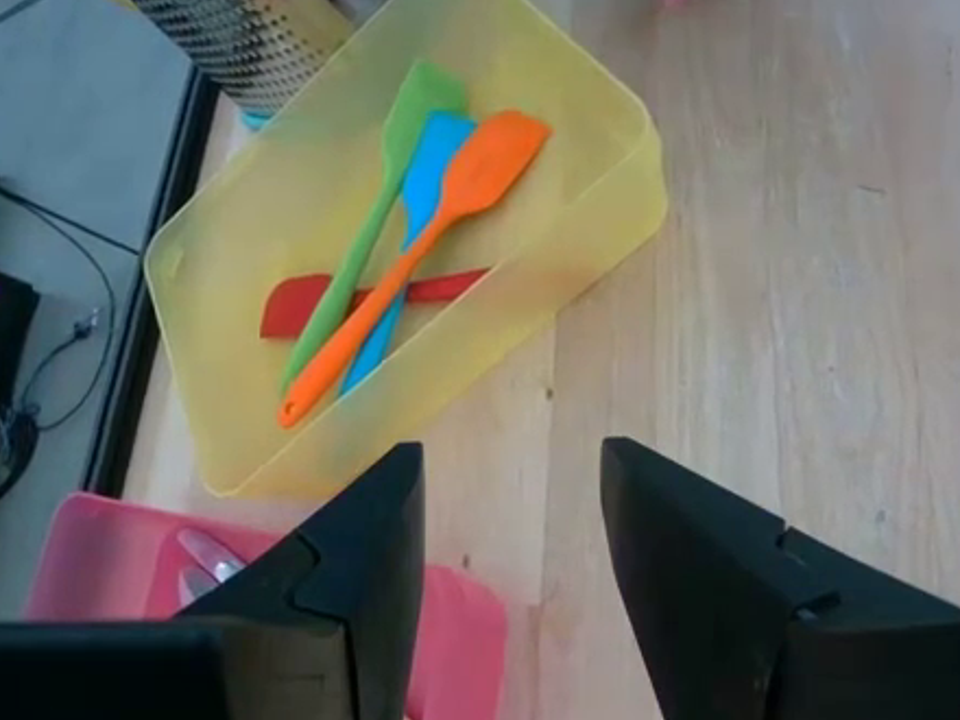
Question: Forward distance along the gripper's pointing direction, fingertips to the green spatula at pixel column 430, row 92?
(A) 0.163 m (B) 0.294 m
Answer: (B) 0.294 m

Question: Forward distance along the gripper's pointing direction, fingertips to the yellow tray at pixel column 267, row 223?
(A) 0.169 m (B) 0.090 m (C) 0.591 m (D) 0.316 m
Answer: (D) 0.316 m

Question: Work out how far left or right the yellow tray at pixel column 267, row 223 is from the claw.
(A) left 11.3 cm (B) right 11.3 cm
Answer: (A) left 11.3 cm

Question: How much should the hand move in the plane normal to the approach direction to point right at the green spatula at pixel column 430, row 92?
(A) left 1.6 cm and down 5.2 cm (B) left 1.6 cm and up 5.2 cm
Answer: (B) left 1.6 cm and up 5.2 cm

